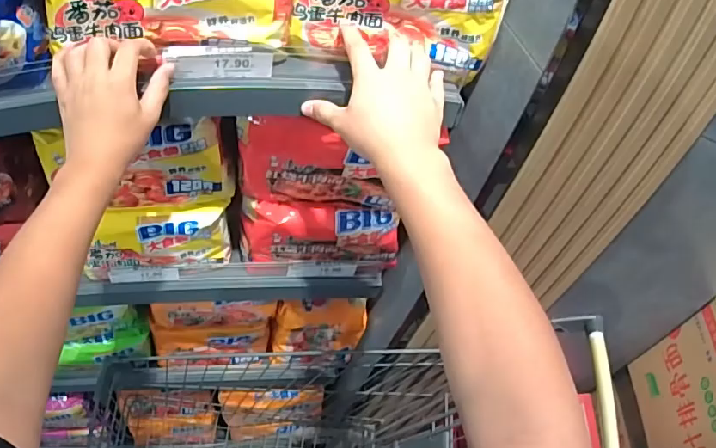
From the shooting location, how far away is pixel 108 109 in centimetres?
40.3

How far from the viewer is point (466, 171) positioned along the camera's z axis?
655 millimetres

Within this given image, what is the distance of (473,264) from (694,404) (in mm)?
979

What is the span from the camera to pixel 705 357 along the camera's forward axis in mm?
958

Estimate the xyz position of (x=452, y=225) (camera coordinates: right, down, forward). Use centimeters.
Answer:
(6.8, -0.1, 38.0)

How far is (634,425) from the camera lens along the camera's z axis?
1.199 meters

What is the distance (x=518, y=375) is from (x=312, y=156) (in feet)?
1.191

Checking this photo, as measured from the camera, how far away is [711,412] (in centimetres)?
91.4

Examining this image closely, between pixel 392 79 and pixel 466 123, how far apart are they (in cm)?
19.0

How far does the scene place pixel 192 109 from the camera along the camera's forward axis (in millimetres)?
534

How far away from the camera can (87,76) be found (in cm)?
40.4

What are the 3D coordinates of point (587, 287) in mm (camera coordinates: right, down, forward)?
(390, 80, 831)

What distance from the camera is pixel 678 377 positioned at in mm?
1032

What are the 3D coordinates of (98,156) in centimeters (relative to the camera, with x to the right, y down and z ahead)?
(-20.5, -6.5, 39.5)

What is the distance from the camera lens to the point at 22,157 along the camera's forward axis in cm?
56.6
